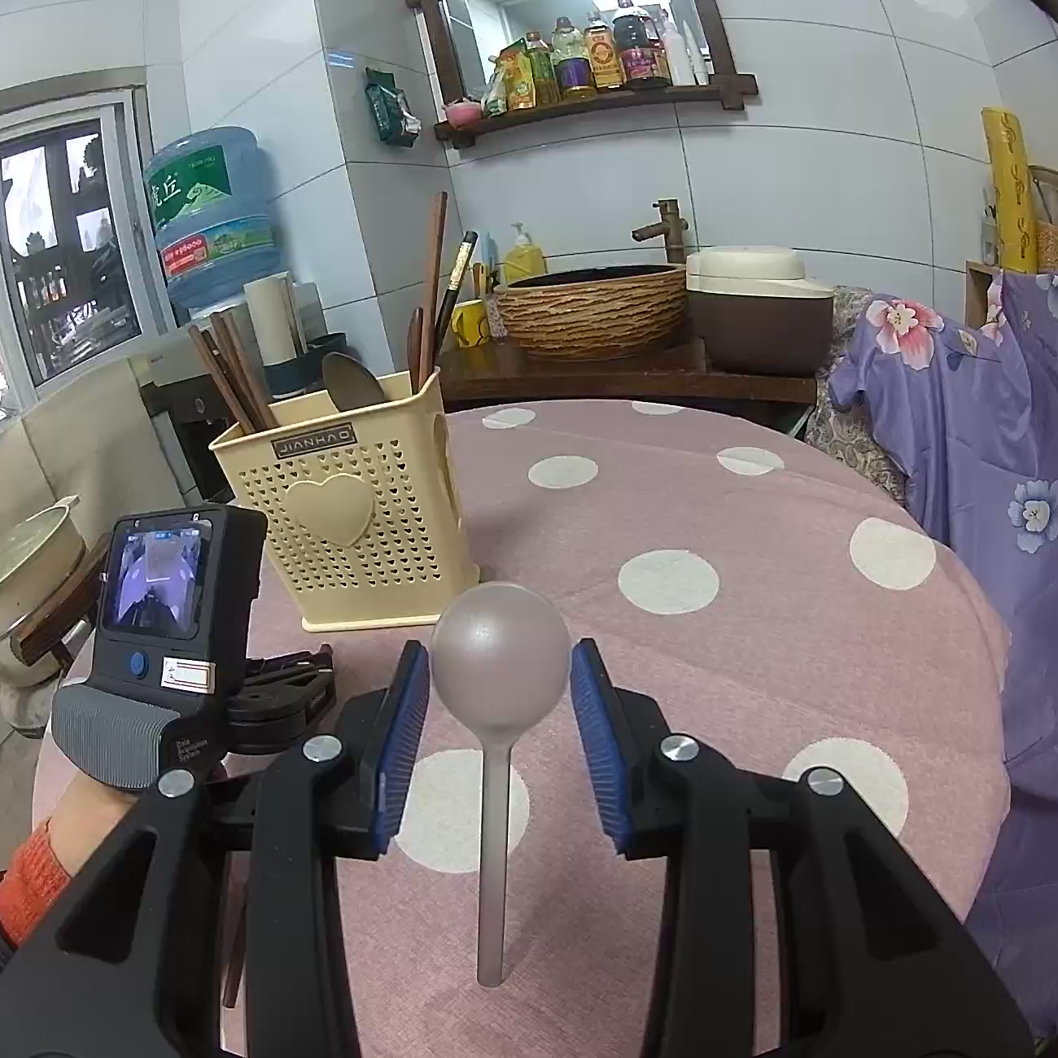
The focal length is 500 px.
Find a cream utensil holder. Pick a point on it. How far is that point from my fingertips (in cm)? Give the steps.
Where the fingertips would meet: pixel (502, 665), depth: about 12.9 cm
Cream utensil holder: pixel (354, 494), depth: about 28.4 cm
Forward = object depth - fingertip depth = 28.4 - 12.9 = 15.5 cm
Right of the fingertips: about -8.5 cm
Down from the fingertips: about -5.6 cm
Straight-line distance = sqrt(forward^2 + right^2 + down^2) = sqrt(15.5^2 + (-8.5)^2 + (-5.6)^2) = 18.5 cm
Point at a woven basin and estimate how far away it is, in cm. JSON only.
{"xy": [589, 313], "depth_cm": 75.6}
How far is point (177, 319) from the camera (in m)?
0.984
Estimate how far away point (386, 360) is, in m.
1.007
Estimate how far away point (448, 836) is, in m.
0.202
